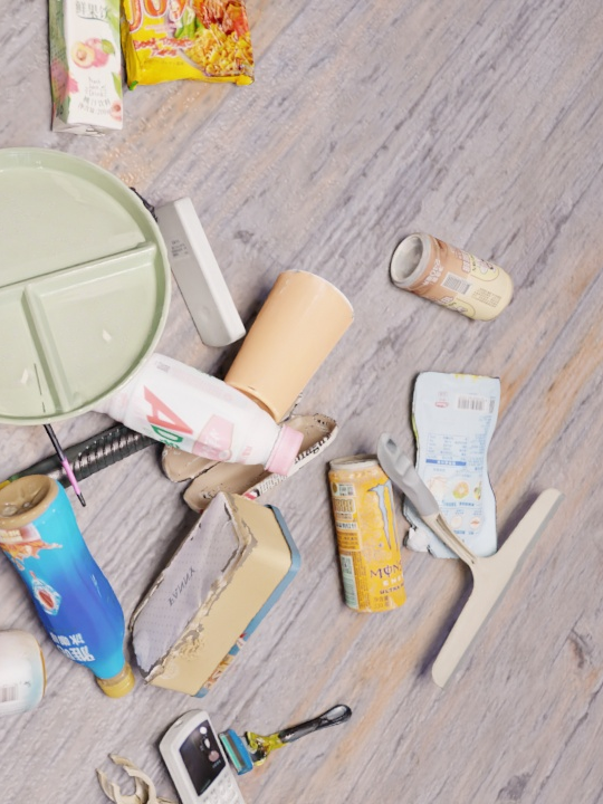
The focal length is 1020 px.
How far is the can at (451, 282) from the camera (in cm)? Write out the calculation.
Edge pixels: (392, 251), (510, 302)
True size ~ 12.8 cm
Size in pixels = sqrt((510 - 392)**2 + (302 - 251)**2) = 129 px
Distance = focal length * true size / size in pixels = 1020 * 12.8 / 129 = 101.2 cm
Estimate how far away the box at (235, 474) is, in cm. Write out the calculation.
Edge pixels: (166, 476), (338, 430)
True size ~ 15.9 cm
Size in pixels = sqrt((338 - 166)**2 + (476 - 430)**2) = 178 px
Distance = focal length * true size / size in pixels = 1020 * 15.9 / 178 = 91.1 cm
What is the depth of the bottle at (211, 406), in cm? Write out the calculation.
Edge pixels: (124, 386), (295, 463)
True size ~ 15.6 cm
Size in pixels = sqrt((295 - 124)**2 + (463 - 386)**2) = 188 px
Distance = focal length * true size / size in pixels = 1020 * 15.6 / 188 = 84.6 cm
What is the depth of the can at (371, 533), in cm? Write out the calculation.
Edge pixels: (356, 455), (377, 612)
True size ~ 15.3 cm
Size in pixels = sqrt((377 - 356)**2 + (612 - 455)**2) = 158 px
Distance = focal length * true size / size in pixels = 1020 * 15.3 / 158 = 98.8 cm
